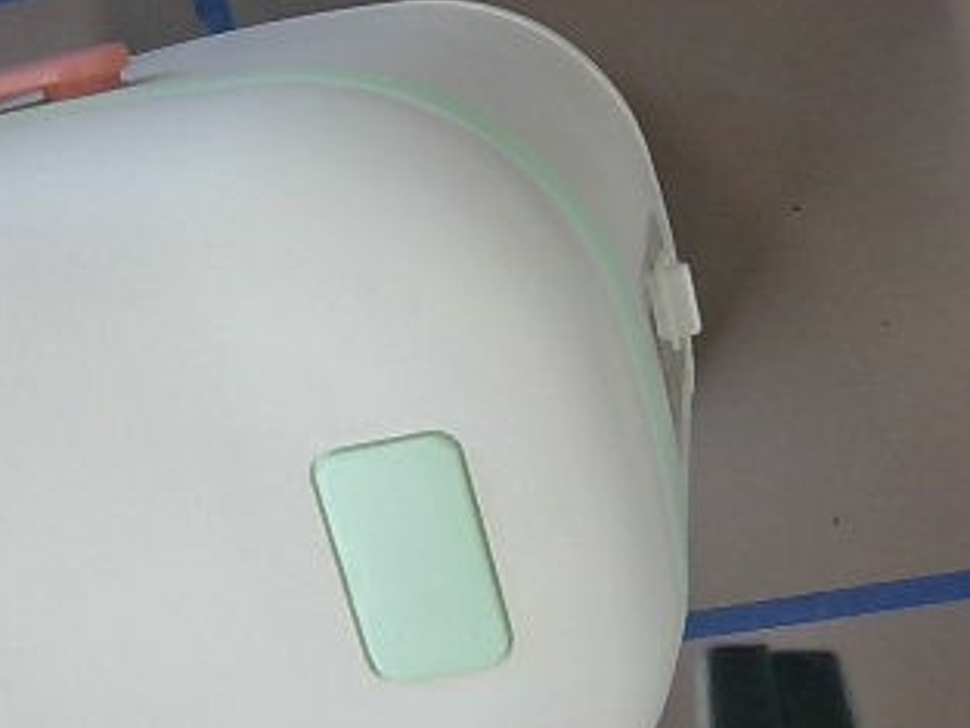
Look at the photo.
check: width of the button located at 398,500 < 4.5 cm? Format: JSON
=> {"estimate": true}
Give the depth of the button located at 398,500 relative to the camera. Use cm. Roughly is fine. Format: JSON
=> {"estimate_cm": 24}
